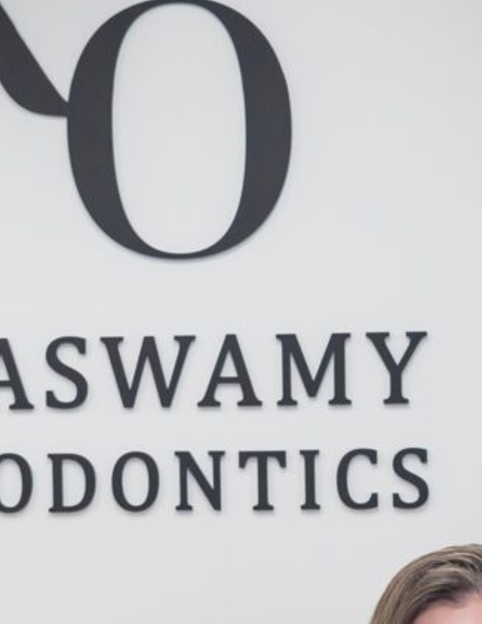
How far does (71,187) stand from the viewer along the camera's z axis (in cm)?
376

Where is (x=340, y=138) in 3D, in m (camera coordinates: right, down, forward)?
(0.21, -0.36, 3.72)

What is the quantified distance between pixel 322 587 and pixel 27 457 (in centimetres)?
70

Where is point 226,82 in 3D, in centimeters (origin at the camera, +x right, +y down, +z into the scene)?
(-3, -48, 374)

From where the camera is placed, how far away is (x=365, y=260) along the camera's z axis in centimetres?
371

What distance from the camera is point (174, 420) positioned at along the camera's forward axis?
3739mm

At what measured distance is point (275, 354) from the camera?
3721 mm

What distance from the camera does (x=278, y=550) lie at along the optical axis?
3.70 m

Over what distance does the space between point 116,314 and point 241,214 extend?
34 cm

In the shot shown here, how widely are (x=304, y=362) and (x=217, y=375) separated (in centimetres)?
19

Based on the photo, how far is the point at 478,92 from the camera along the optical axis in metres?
3.70

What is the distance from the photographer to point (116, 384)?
3747mm

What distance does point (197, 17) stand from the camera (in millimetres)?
3743

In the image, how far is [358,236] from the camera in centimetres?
371

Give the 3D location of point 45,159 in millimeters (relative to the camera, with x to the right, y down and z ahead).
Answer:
(-419, -325, 3771)

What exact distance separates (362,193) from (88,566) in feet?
3.27

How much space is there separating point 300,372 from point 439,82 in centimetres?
68

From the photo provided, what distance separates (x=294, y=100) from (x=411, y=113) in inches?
9.8
